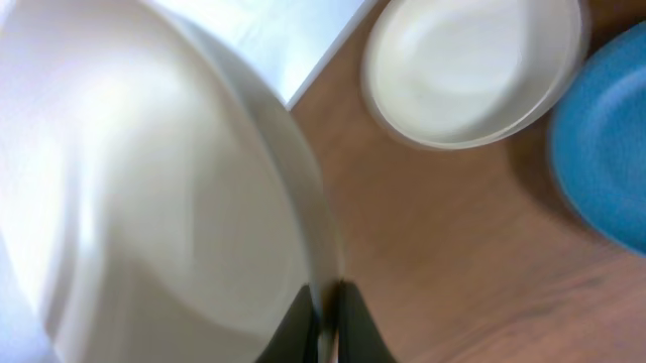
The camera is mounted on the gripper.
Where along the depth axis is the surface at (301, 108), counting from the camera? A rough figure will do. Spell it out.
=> fifty centimetres
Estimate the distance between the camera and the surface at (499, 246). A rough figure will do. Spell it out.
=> thirty-four centimetres
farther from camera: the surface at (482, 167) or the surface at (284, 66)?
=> the surface at (284, 66)
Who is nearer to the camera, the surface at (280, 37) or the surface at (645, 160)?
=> the surface at (645, 160)
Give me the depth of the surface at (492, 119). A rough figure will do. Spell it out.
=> thirty-five centimetres
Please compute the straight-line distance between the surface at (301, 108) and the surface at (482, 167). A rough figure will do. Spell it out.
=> twenty-seven centimetres
